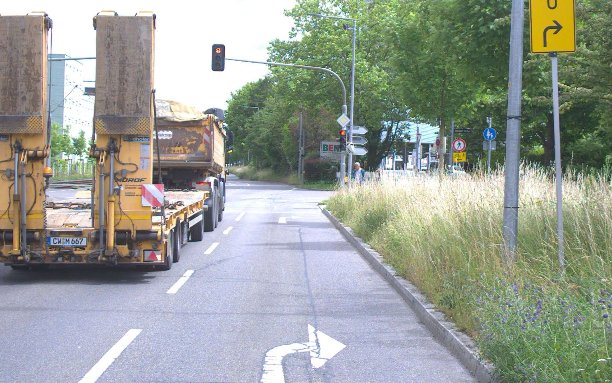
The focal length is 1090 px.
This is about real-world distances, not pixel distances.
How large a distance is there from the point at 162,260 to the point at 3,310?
2848 mm

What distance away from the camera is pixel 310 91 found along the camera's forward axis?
77850 millimetres

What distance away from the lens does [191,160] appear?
2495 centimetres

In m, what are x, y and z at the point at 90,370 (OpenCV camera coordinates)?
(-1.62, 1.37, 8.25)

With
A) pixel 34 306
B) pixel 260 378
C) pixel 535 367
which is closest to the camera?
pixel 535 367

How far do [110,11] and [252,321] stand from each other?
16.9ft

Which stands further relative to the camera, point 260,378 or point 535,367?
point 260,378

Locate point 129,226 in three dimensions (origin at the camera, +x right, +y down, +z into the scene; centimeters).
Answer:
(-223, 49, 1397)

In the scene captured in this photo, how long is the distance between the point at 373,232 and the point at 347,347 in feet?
39.1

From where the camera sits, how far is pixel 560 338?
251 inches

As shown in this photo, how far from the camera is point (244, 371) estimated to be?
8.45 metres

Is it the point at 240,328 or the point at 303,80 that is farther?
the point at 303,80

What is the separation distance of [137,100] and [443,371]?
6.83 metres

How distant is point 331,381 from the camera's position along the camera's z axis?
819cm

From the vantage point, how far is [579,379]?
5.79 metres

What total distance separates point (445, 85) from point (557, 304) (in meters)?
22.4

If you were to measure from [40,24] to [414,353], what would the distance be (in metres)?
7.24

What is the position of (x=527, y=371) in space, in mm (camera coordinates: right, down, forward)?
(1297, 1055, 6334)

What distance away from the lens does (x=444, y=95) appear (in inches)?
1154

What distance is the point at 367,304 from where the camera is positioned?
12.4 metres

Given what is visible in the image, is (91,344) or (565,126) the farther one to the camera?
(565,126)

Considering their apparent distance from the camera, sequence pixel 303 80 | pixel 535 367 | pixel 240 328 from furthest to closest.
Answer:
pixel 303 80, pixel 240 328, pixel 535 367

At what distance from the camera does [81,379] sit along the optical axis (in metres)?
7.88
